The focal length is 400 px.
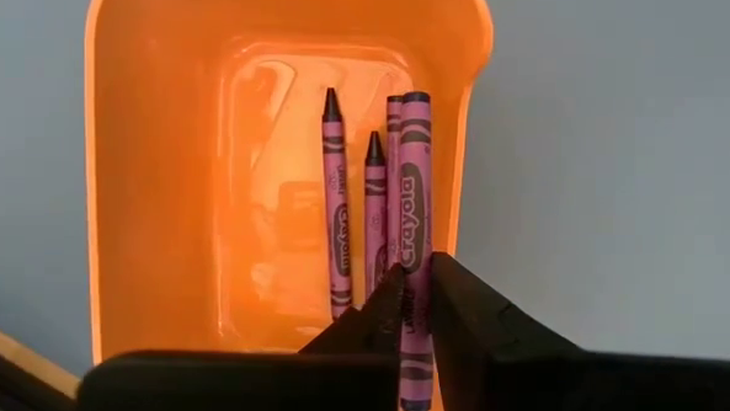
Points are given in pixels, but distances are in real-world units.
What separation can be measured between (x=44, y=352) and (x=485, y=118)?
0.740ft

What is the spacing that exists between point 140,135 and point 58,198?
8.6 cm

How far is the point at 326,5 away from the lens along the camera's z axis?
0.413 feet

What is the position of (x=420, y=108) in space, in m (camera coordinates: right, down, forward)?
(0.014, -0.024, 0.100)

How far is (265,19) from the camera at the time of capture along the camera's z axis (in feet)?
0.45

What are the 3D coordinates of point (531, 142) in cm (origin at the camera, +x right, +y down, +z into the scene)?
(6.7, -2.6, 16.1)

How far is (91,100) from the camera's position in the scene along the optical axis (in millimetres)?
102

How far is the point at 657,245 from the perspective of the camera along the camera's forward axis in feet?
0.54

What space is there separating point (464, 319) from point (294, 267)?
0.11m

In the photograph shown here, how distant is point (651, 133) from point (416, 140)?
11.8cm

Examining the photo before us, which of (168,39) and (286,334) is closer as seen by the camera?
(168,39)

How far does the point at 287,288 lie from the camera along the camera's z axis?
16.7cm

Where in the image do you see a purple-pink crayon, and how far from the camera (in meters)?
[411,201], 0.098 meters

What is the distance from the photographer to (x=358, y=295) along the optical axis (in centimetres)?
16.5

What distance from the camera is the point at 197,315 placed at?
15.6cm

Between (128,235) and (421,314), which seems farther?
(128,235)

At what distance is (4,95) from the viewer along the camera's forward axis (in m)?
0.17

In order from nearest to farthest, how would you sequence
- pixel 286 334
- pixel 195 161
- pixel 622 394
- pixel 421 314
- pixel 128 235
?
1. pixel 622 394
2. pixel 421 314
3. pixel 128 235
4. pixel 195 161
5. pixel 286 334
